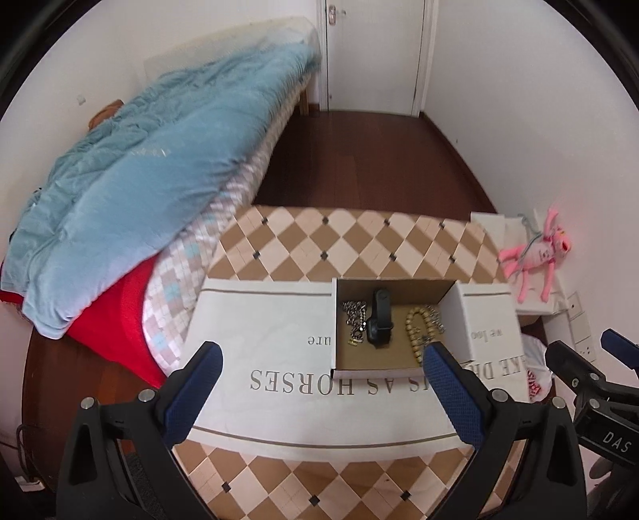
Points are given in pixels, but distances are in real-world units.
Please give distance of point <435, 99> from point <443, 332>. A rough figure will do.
I get 2053mm.
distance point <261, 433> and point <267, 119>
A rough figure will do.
Close to 761mm.
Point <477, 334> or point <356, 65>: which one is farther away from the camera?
I think point <356, 65>.
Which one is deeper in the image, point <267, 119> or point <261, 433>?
That's point <267, 119>.
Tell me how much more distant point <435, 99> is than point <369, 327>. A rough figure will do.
Estimated 1155mm.
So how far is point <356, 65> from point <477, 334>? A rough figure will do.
Best guess: 2165mm.
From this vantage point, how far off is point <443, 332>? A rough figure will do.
Estimated at 336mm.
